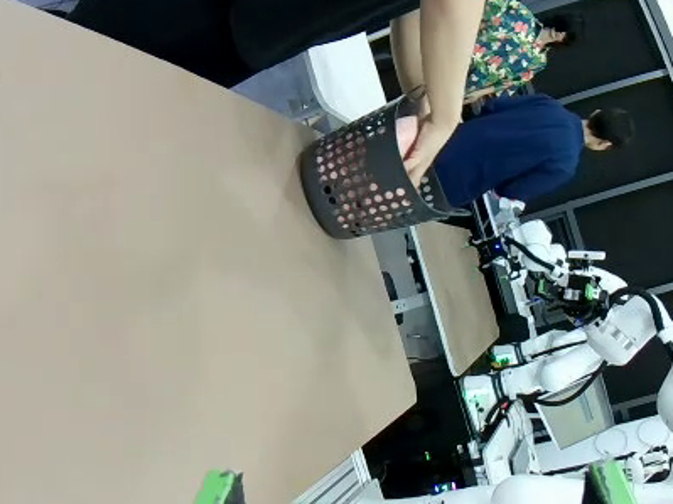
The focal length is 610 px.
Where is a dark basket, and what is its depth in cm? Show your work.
Position in the image: (361, 193)
Endpoints: (347, 125), (397, 227)
Size in pixels = √((397 - 347)² + (227 - 125)²) = 114 px
True size ≈ 19.9 cm
Depth = focal length · true size / size in pixels = 610 · 19.9 / 114 = 106.5 cm
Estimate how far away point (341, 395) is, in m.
0.962
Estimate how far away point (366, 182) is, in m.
0.994
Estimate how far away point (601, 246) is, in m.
4.804
